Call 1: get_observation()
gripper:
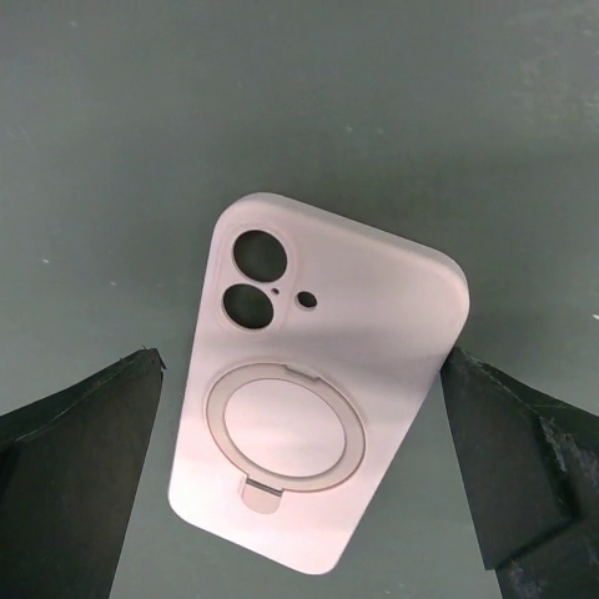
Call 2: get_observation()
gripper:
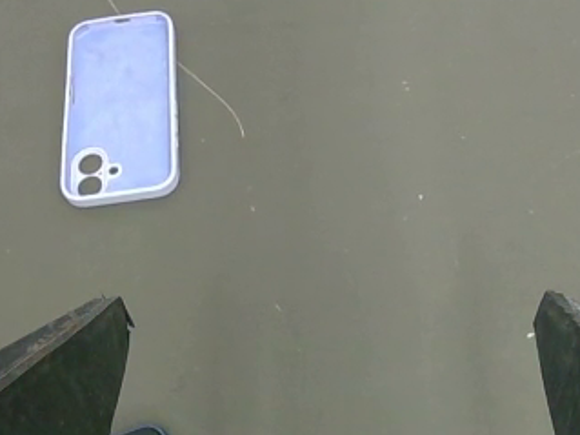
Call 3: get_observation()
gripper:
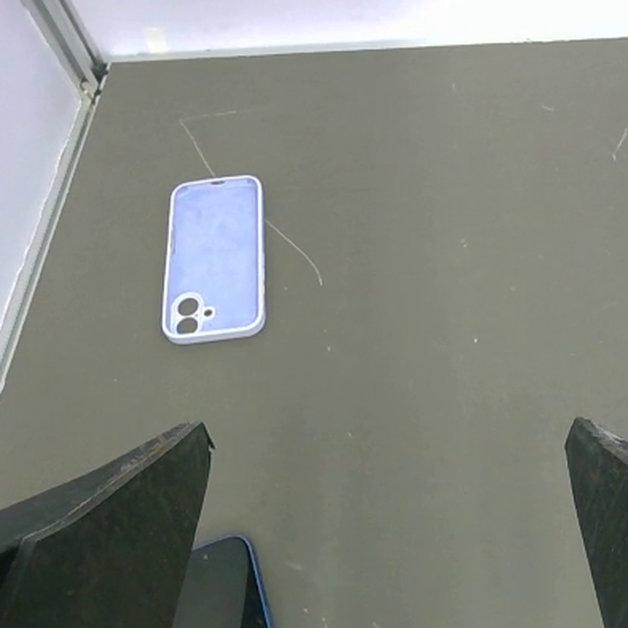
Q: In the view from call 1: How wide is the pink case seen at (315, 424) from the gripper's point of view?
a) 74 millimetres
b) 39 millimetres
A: a) 74 millimetres
